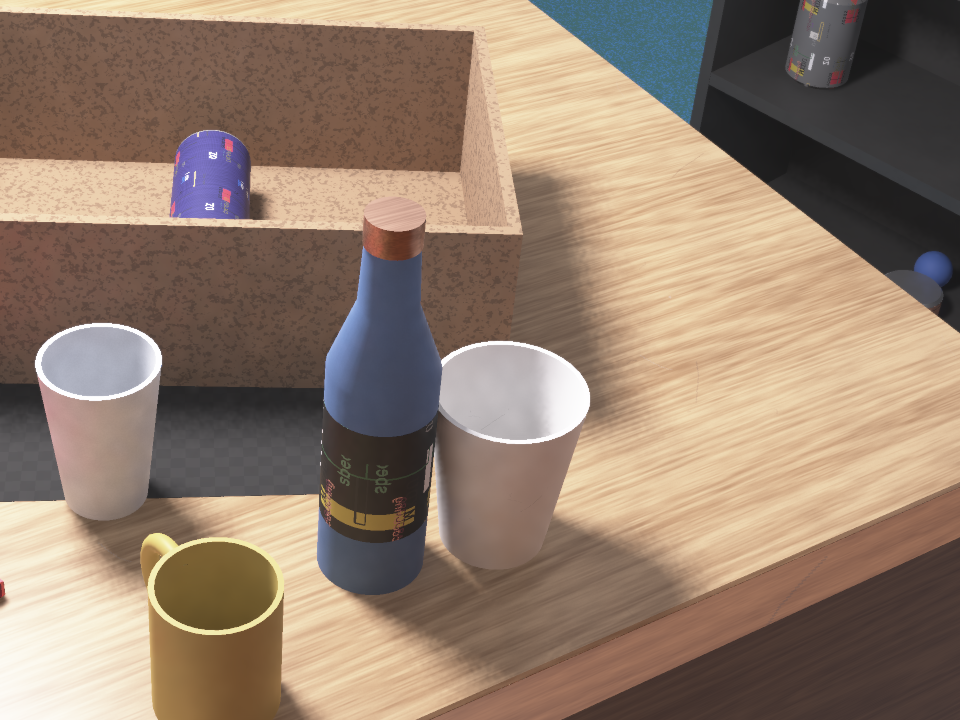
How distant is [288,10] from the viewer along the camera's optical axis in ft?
4.849

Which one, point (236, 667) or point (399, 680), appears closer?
point (236, 667)

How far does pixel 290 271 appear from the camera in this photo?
1030mm

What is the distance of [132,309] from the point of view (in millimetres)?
1037

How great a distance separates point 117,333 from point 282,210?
292mm

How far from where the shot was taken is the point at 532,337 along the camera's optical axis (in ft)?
3.770

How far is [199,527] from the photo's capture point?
38.66 inches

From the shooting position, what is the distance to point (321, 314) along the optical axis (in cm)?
105.2

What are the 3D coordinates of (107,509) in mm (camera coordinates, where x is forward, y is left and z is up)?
(973, 209, -84)

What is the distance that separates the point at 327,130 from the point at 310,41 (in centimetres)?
7.3

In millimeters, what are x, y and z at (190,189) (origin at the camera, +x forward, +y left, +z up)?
(1154, 192, 113)

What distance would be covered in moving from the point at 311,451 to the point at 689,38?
2.565m

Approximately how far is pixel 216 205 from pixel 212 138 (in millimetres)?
83

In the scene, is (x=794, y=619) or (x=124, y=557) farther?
(x=124, y=557)

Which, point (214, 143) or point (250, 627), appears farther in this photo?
point (214, 143)

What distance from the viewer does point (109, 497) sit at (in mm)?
966

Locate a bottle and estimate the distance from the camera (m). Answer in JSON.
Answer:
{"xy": [380, 414], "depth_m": 0.873}

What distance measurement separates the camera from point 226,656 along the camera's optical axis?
0.823 meters
